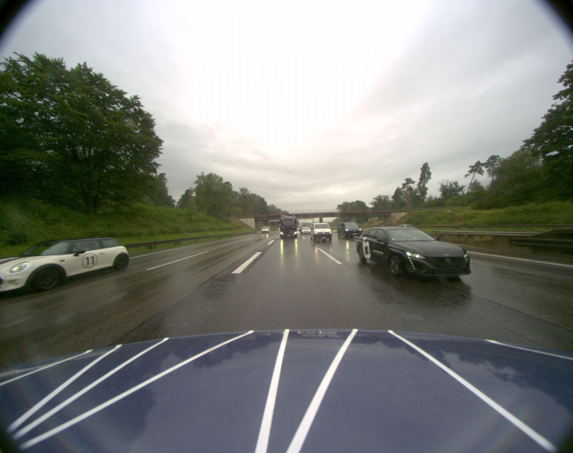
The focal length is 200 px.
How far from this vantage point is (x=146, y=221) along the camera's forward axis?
2301 centimetres

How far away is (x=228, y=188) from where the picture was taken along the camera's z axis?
182ft

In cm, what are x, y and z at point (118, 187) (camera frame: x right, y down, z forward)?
(-1723, -416, 2048)

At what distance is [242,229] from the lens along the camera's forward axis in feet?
185

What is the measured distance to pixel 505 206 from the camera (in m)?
42.8

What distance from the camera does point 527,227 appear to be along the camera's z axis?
92.2 feet

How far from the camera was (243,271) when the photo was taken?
7876 mm

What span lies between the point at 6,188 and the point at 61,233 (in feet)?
29.6

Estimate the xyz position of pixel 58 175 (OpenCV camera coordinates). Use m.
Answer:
(-19.18, -4.47, 16.84)

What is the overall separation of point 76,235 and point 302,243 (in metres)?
17.1

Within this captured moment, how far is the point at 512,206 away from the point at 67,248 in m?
54.0

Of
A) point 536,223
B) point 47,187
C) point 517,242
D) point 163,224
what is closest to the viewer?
point 517,242

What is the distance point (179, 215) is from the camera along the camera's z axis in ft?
109

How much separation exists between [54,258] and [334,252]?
37.9 feet

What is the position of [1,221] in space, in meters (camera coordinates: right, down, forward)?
(-17.53, -0.41, 12.34)

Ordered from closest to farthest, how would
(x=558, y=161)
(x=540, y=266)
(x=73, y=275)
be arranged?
(x=73, y=275)
(x=540, y=266)
(x=558, y=161)

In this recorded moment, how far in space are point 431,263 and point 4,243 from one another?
18725 mm

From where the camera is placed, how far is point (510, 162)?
4467 cm

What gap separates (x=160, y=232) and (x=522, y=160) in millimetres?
69106

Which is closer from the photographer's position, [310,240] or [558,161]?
[310,240]

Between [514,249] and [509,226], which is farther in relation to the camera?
[509,226]

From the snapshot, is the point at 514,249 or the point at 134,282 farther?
the point at 514,249

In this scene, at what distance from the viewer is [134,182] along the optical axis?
27.4m
